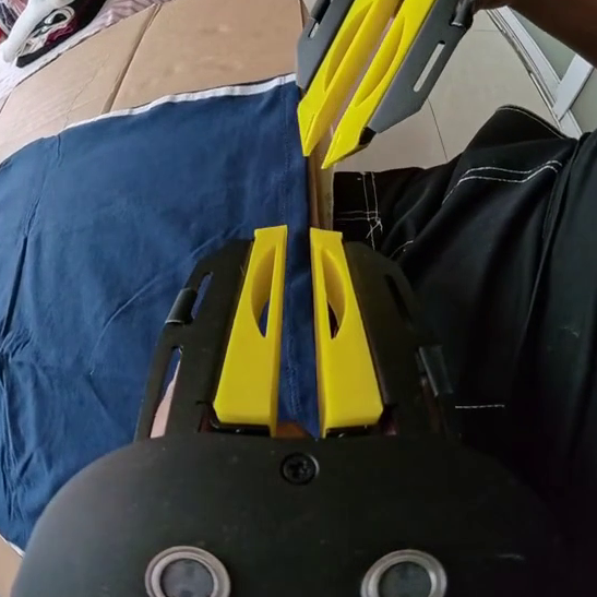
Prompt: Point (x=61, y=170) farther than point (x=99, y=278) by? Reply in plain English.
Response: Estimated 0.054 m.

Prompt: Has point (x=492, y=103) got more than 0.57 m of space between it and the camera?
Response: yes

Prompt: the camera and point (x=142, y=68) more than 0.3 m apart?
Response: yes

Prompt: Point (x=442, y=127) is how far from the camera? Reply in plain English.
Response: 1.103 m, roughly.

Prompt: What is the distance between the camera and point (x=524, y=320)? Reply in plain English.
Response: Depth: 0.172 m.

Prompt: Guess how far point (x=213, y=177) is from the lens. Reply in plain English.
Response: The camera is 0.302 m from point (x=213, y=177).

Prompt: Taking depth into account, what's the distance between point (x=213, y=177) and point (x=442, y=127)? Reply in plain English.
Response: It comes to 1.232 m.

